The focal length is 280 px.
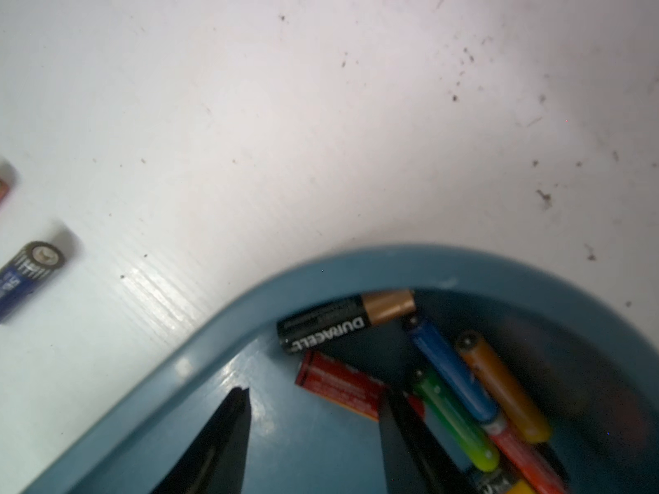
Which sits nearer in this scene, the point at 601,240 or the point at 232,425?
the point at 232,425

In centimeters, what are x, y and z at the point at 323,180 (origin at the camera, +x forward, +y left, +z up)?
(9.8, 0.3, 2.2)

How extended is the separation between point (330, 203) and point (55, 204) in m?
0.104

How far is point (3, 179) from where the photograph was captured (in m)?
0.094

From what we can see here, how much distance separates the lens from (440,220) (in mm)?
102

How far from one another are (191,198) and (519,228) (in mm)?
117

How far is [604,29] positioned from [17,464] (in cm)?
27.7

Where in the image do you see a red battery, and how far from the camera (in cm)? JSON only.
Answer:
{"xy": [338, 383], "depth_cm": 10.4}

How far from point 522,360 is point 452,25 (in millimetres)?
111

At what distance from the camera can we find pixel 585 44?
9.4 centimetres

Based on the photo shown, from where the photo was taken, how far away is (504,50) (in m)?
0.094

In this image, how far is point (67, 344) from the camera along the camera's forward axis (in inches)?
4.14

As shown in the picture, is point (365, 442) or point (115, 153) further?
point (365, 442)

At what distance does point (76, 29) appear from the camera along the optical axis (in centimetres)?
8.6

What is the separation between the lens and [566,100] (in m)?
0.097

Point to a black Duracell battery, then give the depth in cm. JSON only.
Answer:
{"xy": [344, 325], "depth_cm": 9.8}

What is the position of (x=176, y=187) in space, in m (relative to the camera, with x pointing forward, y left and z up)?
(0.096, 0.056, 0.020)

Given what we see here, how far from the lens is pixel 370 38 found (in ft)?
0.299

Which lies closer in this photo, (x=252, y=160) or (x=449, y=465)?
(x=449, y=465)
